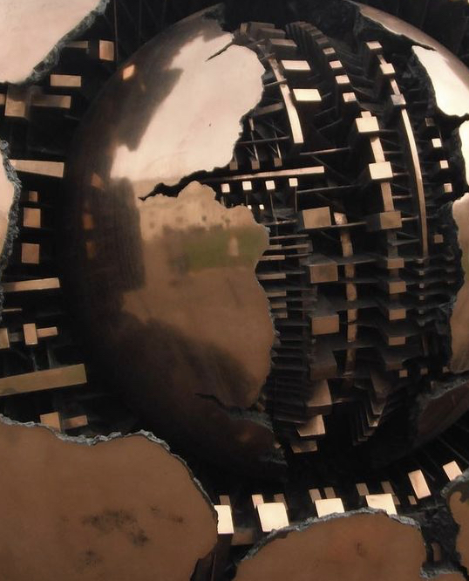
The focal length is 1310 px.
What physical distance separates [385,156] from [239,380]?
0.87 meters

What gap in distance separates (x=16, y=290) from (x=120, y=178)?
0.49m

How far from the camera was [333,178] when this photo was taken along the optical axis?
426 cm

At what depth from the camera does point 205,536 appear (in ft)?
13.3

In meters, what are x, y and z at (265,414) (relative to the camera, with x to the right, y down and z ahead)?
(0.10, 0.39, 4.22)

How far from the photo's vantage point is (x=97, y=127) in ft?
14.3

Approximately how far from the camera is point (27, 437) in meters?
4.04

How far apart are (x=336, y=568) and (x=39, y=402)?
1.08m

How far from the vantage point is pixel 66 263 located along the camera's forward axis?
437cm

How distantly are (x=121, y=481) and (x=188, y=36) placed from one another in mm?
1483

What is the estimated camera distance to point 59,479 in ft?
13.3

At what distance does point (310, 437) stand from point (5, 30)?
1.68 meters

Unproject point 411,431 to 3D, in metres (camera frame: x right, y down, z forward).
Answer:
(0.60, 0.47, 4.47)

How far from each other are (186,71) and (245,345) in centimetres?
92

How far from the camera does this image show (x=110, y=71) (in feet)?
14.7

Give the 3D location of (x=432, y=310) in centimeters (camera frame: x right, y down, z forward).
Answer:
(64, 6, 427)

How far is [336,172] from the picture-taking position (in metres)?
4.27

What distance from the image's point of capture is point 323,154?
4255 mm
